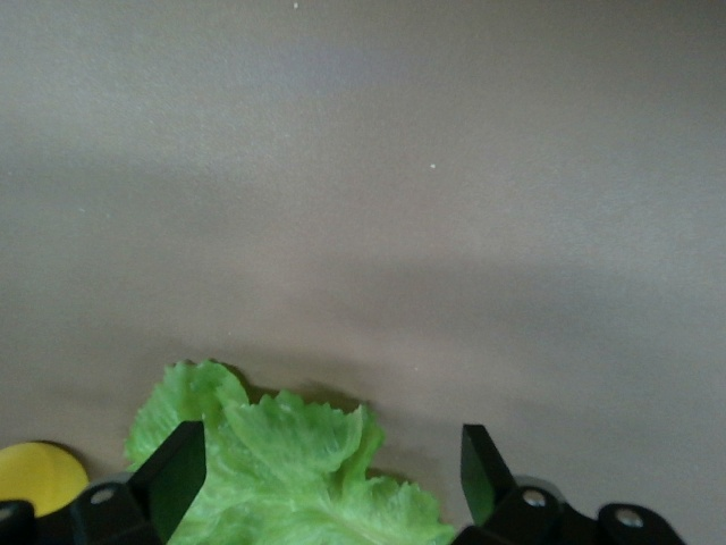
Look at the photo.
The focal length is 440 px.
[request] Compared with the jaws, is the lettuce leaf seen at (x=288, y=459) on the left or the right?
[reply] Left
